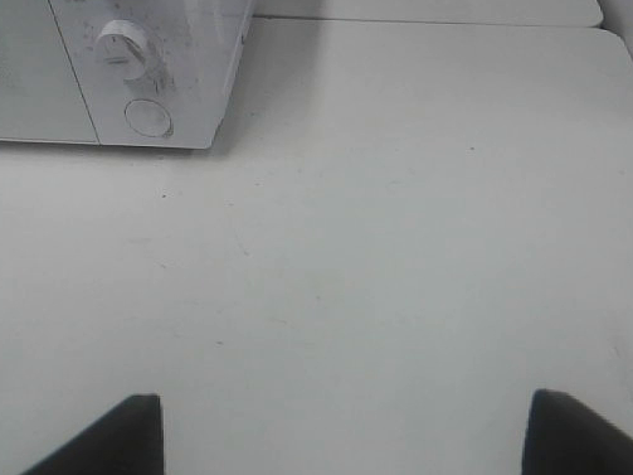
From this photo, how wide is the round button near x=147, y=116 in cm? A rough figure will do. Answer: 3
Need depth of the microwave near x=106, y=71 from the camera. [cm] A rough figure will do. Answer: 47
